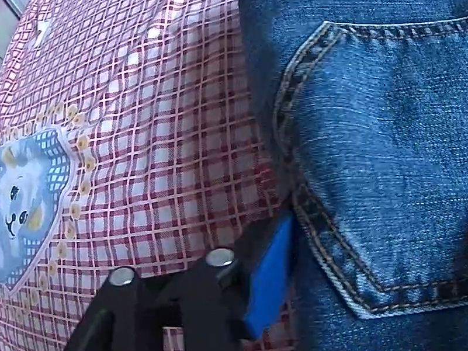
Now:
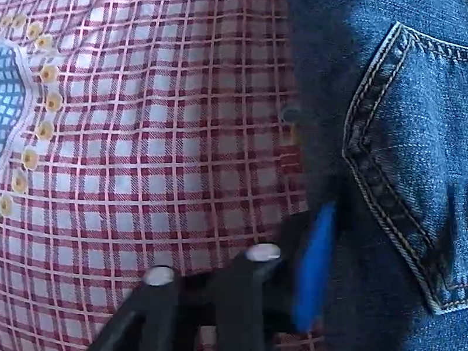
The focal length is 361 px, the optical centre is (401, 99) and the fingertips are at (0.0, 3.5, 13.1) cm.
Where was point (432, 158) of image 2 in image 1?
[347, 148]
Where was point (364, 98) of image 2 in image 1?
[282, 101]
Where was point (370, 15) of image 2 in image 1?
[294, 24]
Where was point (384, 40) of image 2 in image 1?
[304, 42]
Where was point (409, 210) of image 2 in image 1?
[321, 206]
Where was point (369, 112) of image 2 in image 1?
[285, 114]
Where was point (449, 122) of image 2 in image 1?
[400, 104]
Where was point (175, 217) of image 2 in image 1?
[180, 240]
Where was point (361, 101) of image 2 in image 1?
[280, 105]
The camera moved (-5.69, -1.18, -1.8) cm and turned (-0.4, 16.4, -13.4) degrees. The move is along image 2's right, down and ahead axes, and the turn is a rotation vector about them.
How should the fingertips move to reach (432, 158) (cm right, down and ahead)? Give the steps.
In image 1: (347, 148)
Lens distortion: small
Without the rotation = (347, 148) rotated by (0.4, -16.4, 13.4) degrees = (223, 122)
Disparity in x = 223 - 432 = -209 px
Pixels from centre = 223 - 401 = -178 px
Depth = (focal length * move right - pixels from centre * move ahead) / disparity = (361 * (-5.69) - (-178) * (-1.8)) / (-209) = (-2054.09 - 320.4) / (-209) = -2374.49 / (-209) = 11.4 cm
Right of the camera = (x - centre x) * depth / focal length = (432 - 401) * 11.4 / 361 = 1.0 cm
Down from the camera = (y - centre y) * depth / focal length = (158 - 99) * 11.4 / 361 = 1.9 cm
Offset = (right, down, depth) - fingertips = (1.0, 1.9, 11.4) - (0.0, 3.5, 13.1) = (1.0, -1.6, -1.7) cm
Between the fingers? no
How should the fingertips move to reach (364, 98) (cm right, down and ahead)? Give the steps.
In image 1: (282, 101)
Lens distortion: small
Without the rotation = (282, 101) rotated by (0.4, -16.4, 13.4) degrees = (156, 53)
Disparity in x = 156 - 364 = -208 px
Pixels from centre = 156 - 401 = -245 px
Depth = (focal length * move right - pixels from centre * move ahead) / disparity = (361 * (-5.69) - (-245) * (-1.8)) / (-208) = (-2054.09 - 441) / (-208) = -2495.09 / (-208) = 12.0 cm
Right of the camera = (x - centre x) * depth / focal length = (364 - 401) * 12.0 / 361 = -1.2 cm
Down from the camera = (y - centre y) * depth / focal length = (98 - 99) * 12.0 / 361 = 0.0 cm
Offset = (right, down, depth) - fingertips = (-1.2, 0.0, 12.0) - (0.0, 3.5, 13.1) = (-1.2, -3.5, -1.1) cm
Between the fingers? no
